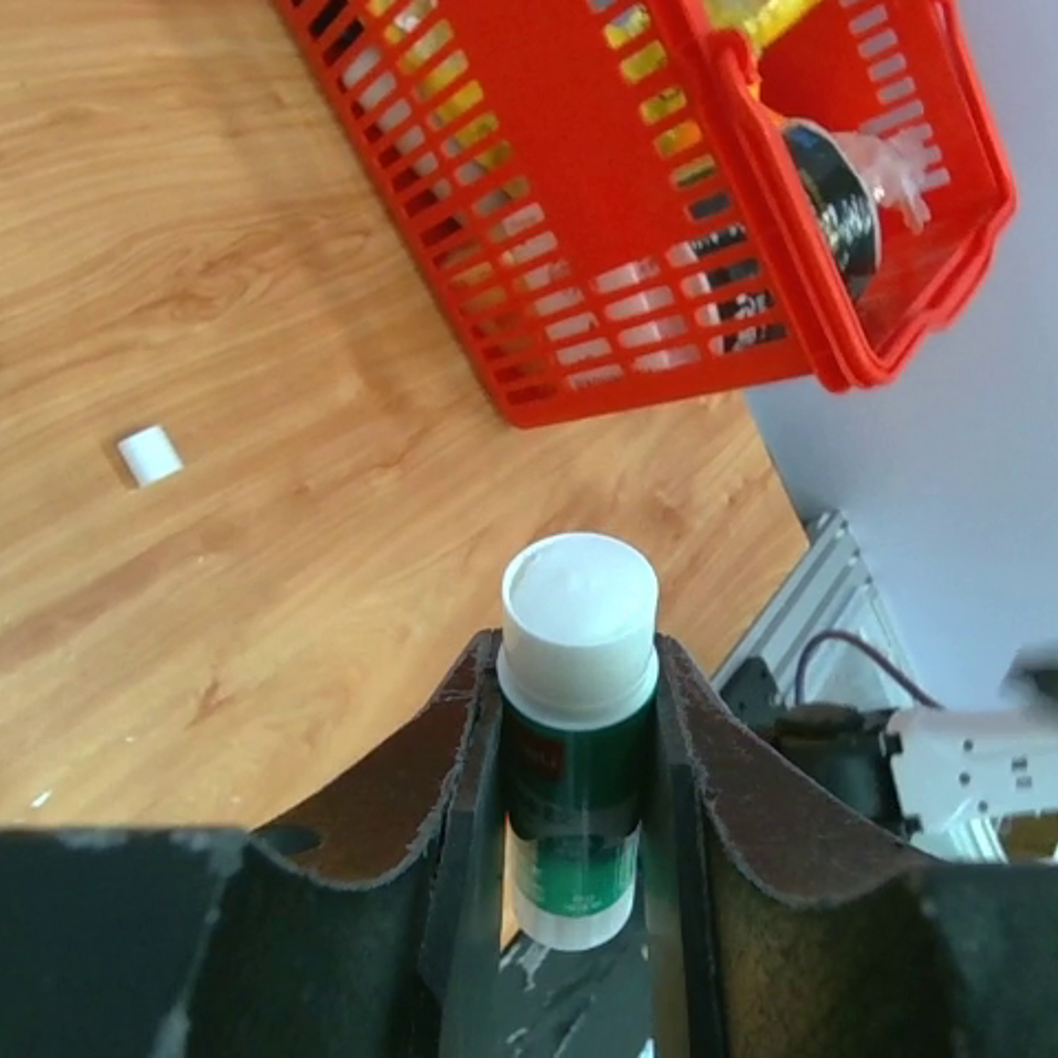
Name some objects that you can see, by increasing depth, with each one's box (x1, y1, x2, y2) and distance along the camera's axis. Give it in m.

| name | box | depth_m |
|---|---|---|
| small white cube | [117, 425, 183, 487] | 0.406 |
| yellow package | [604, 7, 699, 156] | 0.408 |
| red plastic basket | [276, 0, 1014, 425] | 0.446 |
| yellow package | [368, 0, 507, 170] | 0.468 |
| black round container | [782, 119, 882, 300] | 0.469 |

